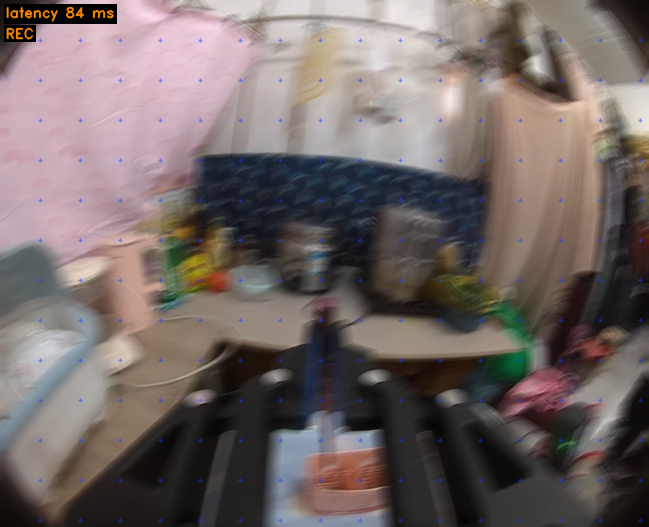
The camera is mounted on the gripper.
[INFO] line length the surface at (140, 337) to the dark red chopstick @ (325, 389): 24.8 inches
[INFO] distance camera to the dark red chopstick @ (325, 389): 4.7 inches
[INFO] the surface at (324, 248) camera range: 35.6 inches
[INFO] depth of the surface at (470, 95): 35.9 inches
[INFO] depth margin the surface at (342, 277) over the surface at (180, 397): 30.5 inches
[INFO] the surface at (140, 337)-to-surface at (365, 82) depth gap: 12.9 inches
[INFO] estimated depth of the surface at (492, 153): 37.2 inches
